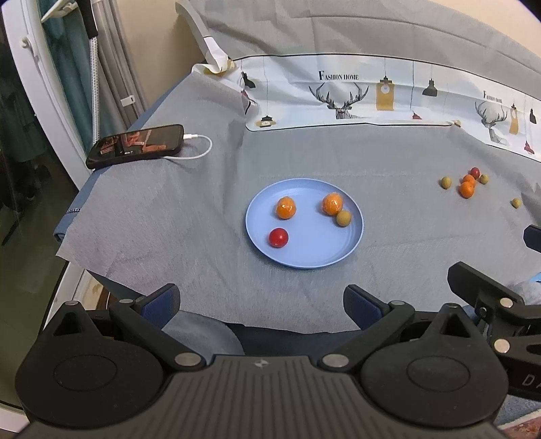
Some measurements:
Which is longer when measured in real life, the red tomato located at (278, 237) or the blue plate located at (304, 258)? the blue plate
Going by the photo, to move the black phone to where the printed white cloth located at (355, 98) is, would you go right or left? right
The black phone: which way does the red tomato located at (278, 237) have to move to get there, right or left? left
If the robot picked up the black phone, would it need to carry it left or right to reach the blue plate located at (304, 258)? right
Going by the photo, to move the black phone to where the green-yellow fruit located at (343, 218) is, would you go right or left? right
